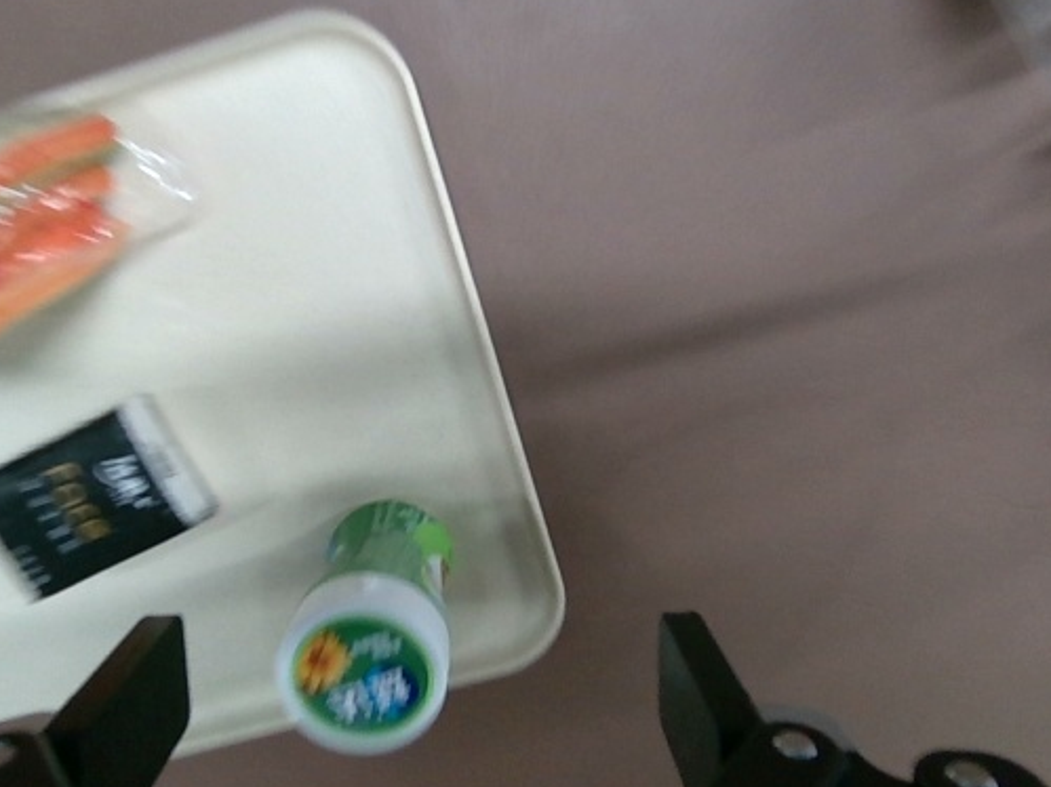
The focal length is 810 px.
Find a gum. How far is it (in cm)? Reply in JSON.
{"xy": [369, 649], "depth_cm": 25.0}
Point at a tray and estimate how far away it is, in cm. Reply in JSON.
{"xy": [285, 325], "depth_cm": 31.4}
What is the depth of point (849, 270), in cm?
30.9
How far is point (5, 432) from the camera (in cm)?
32.5
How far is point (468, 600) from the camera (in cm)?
33.8
